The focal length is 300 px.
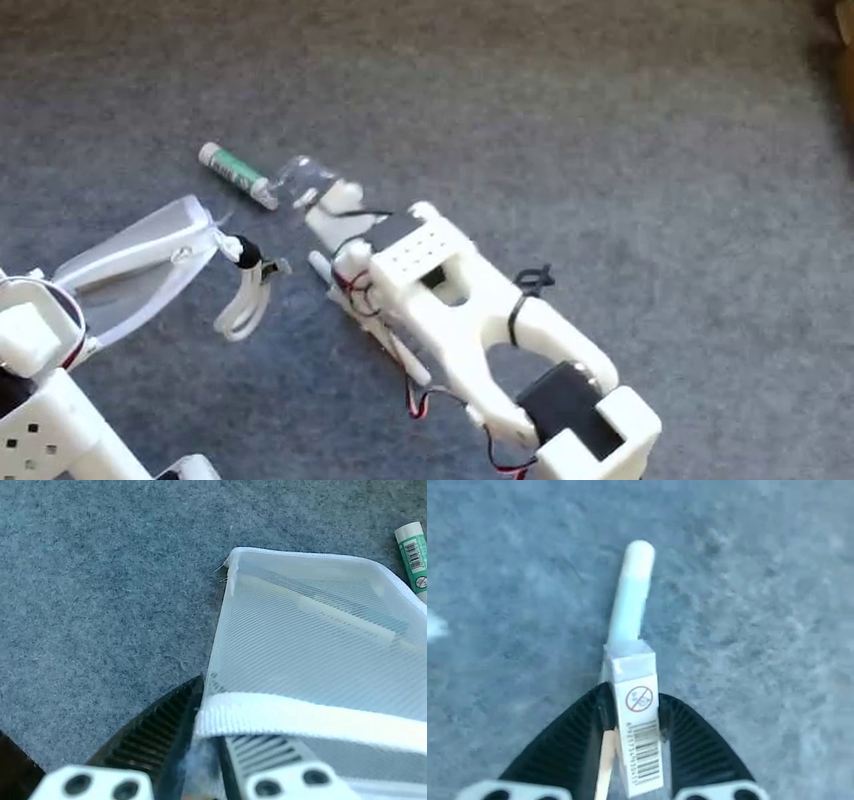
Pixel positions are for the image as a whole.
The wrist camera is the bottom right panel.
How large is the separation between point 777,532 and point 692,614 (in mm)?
46

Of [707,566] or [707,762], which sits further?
[707,566]

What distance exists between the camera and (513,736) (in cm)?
13.4

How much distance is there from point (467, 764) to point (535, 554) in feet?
0.324

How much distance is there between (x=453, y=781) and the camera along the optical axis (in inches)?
5.40

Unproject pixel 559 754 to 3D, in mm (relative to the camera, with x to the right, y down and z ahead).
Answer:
(-26, 33, 87)

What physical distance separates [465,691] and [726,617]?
0.115 m

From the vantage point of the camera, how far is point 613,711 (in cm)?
11.3

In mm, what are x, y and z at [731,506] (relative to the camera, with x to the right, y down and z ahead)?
(32, -52, 118)

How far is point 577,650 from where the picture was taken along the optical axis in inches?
5.00

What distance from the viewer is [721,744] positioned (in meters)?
0.093

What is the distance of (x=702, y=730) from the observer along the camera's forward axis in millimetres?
99

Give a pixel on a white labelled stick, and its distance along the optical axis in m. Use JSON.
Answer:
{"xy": [639, 747], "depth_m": 0.115}

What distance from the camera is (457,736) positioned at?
0.133 metres

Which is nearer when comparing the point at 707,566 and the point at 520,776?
the point at 520,776

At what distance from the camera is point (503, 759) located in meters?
0.136

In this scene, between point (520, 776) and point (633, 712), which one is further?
point (633, 712)

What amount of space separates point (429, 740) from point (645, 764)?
98mm
